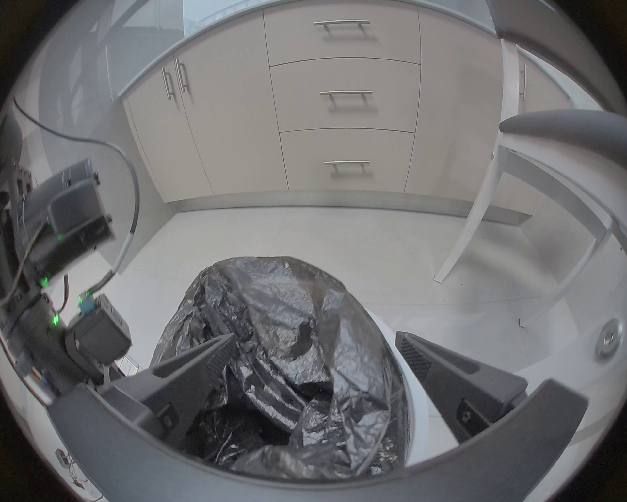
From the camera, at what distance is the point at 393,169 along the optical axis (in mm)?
527

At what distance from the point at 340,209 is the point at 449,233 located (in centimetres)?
47.8

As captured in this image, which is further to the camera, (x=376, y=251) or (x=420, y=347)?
(x=376, y=251)

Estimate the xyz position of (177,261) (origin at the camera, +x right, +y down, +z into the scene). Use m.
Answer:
(-0.549, 0.043, 0.573)

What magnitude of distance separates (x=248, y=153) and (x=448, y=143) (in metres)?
0.717

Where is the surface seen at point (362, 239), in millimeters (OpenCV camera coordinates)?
(176, -44, 586)

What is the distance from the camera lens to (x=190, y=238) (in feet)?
2.239

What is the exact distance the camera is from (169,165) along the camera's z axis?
61.0 cm

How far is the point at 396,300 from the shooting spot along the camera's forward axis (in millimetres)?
405

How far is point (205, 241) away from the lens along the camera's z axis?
65.6 cm

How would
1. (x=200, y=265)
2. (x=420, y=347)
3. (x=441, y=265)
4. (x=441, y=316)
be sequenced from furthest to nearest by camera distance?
(x=200, y=265), (x=441, y=265), (x=441, y=316), (x=420, y=347)

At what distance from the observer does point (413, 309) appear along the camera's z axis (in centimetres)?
38.1

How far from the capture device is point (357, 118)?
0.432 m

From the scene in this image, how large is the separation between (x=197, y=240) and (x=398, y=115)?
0.901m

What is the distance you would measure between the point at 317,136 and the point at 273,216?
38.0 cm

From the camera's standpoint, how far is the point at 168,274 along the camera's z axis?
0.529m

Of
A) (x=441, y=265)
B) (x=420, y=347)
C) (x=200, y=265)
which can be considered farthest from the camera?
(x=200, y=265)

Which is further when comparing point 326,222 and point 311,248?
point 326,222

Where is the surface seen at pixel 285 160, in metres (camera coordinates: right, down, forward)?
(-0.101, -0.333, 0.572)

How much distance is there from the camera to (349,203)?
0.723 meters

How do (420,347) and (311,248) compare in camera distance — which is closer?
(420,347)

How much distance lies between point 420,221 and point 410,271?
0.301 meters

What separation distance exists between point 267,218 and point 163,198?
687 millimetres
